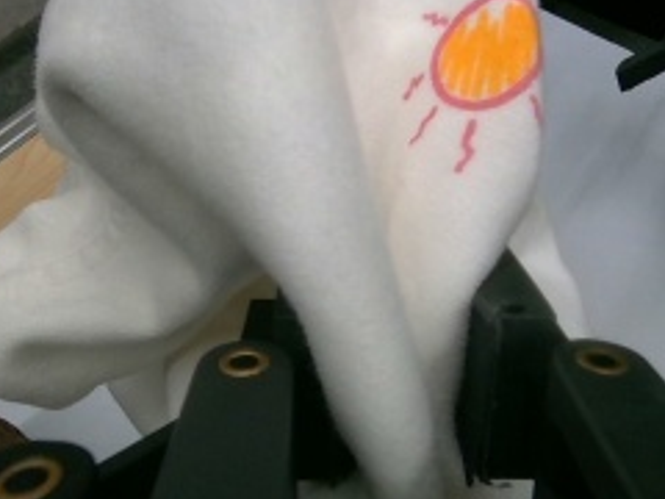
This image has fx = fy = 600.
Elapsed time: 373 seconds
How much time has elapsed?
The elapsed time is 373 seconds.
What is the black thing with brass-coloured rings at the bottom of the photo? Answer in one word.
Gripper
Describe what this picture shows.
A black gripper holds a draped white cloth that has an orange sun with a pinkish-red outline and rays drawn on it.
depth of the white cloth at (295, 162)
2.8 inches
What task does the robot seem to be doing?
It seems to be picking up or handling a piece of fabric with its gripper.
